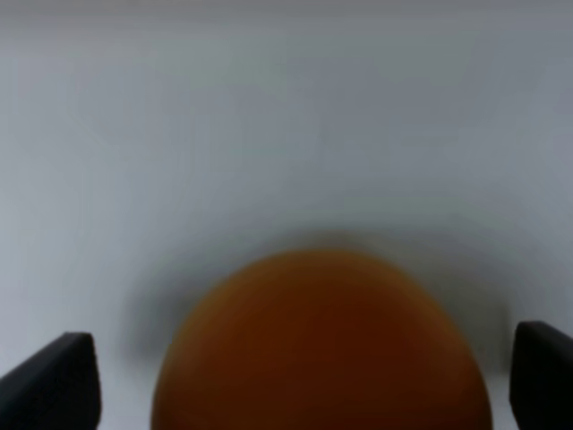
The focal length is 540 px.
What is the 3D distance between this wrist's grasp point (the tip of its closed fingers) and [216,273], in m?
0.043

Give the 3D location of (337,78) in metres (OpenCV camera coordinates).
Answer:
(0.013, -0.038, 0.150)

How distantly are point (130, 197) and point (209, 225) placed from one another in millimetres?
23

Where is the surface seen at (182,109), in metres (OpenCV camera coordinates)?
(-0.029, -0.029, 0.151)

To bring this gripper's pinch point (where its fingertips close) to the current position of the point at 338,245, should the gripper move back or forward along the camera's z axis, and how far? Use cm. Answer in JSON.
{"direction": "forward", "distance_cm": 3.3}

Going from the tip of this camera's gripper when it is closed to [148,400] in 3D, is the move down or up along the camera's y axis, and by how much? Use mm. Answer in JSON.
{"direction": "down", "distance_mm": 23}

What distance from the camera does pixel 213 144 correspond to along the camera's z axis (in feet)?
0.497

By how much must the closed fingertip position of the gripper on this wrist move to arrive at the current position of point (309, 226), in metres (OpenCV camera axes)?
(0.003, -0.027, 0.032)

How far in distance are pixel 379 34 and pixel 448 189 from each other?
0.046 metres

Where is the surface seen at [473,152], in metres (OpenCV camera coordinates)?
(0.050, -0.017, 0.150)

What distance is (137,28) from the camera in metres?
0.150

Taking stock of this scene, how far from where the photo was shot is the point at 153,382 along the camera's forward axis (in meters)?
0.156

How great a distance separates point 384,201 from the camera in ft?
0.496

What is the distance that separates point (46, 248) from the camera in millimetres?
154

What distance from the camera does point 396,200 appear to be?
15.1 centimetres

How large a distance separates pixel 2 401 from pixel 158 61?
0.095 m

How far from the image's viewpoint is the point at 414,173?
151 mm

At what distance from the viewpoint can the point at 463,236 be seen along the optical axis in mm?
151

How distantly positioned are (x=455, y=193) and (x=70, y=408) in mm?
108

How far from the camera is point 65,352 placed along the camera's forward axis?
11.1 centimetres

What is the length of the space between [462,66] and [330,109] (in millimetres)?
37

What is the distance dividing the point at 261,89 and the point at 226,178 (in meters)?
0.026
